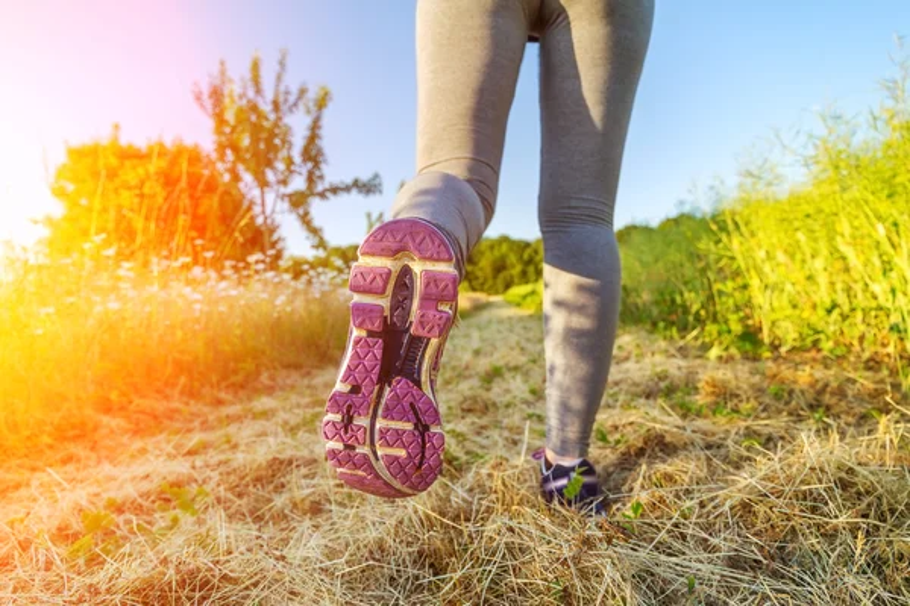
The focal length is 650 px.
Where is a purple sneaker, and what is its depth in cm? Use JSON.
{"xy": [393, 361], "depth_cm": 60.1}
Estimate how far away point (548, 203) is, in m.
0.724
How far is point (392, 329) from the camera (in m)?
0.602
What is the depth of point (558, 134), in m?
0.718
